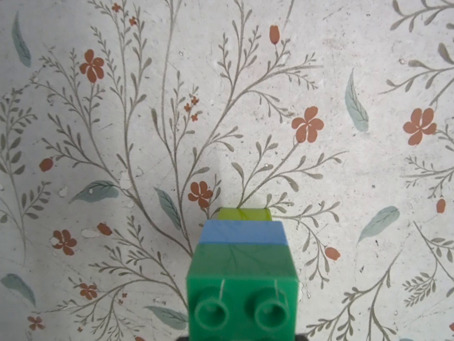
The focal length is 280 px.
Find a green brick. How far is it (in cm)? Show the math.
Position in the image: (260, 211)
Edge pixels: (218, 213), (271, 214)
Apparent size = √((271 - 218)² + (214 - 213)²) = 53 px
Physical size ≈ 3.1 cm
Distance from the camera = focal length × physical size / apparent size = 280 × 3.1 / 53 = 16.4 cm
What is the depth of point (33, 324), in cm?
19.3
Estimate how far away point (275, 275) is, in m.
0.073
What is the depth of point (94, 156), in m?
0.160
